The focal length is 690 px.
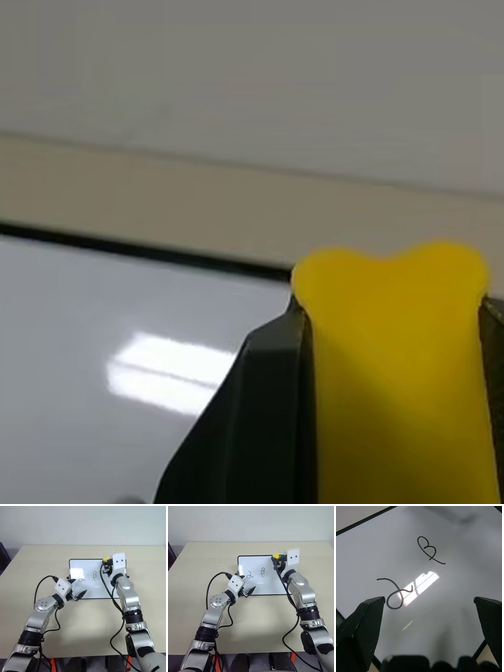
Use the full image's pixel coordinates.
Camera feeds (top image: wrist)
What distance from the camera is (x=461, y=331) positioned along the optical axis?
0.306 ft

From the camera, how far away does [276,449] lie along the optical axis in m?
0.06

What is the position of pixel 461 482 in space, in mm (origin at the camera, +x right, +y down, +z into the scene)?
(27, 30, 85)

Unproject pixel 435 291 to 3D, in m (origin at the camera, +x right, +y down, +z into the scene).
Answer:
(0.027, 0.006, 0.097)

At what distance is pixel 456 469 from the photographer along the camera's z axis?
0.09 m

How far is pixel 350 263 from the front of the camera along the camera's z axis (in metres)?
0.10

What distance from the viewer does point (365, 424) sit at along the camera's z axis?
0.09 metres

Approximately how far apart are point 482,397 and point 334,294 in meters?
0.03

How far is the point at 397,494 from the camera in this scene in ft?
0.28

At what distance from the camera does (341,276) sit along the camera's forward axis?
100 mm

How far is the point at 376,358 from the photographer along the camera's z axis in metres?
0.09

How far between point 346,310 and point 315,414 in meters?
0.02

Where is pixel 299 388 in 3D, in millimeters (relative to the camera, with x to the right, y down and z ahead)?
(5, 15, 73)

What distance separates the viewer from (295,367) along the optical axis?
7.7 centimetres
